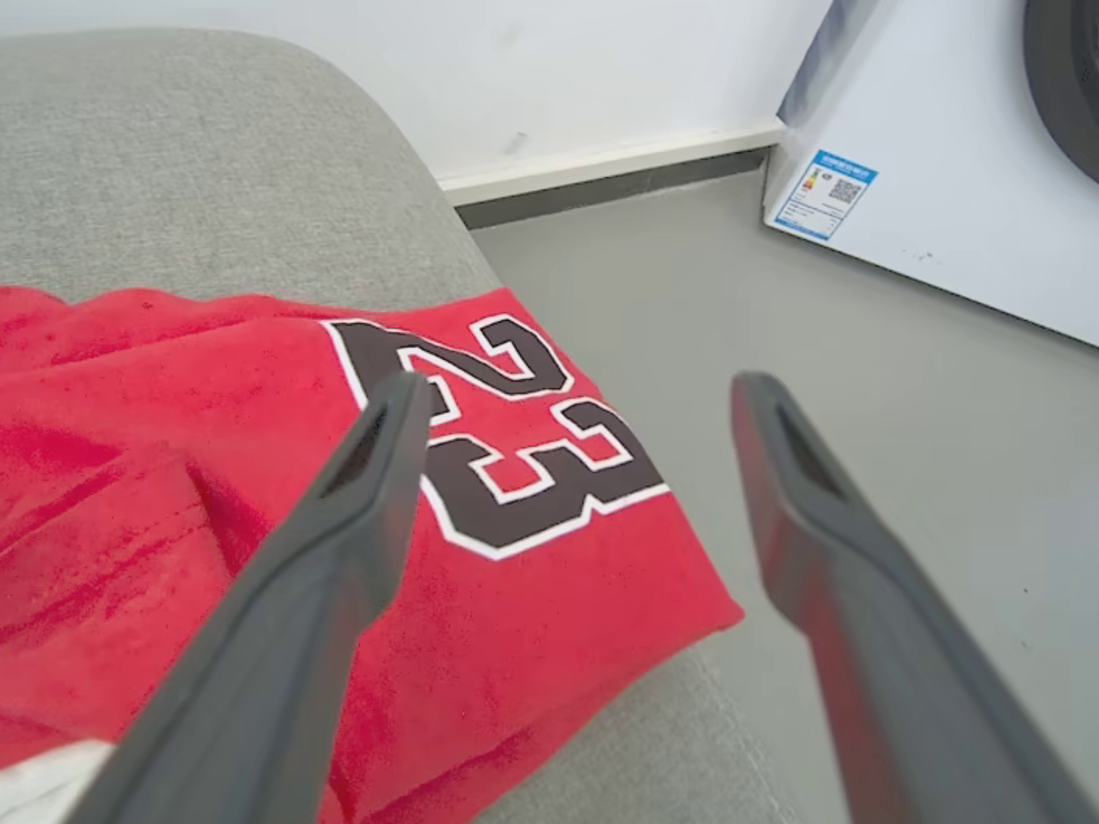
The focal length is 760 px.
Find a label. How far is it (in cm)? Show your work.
Location: (831, 185)
Edges: (802, 233), (847, 161)
Size in pixels = √((847 - 802)² + (233 - 161)²) = 85 px
Actual size ≈ 10.1 cm
Distance = focal length × actual size / size in pixels = 760 × 10.1 / 85 = 90.3 cm
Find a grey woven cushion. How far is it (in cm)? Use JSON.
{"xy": [79, 165], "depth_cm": 28.8}
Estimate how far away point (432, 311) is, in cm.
27.1
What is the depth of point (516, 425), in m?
0.239
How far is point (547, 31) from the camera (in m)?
0.665
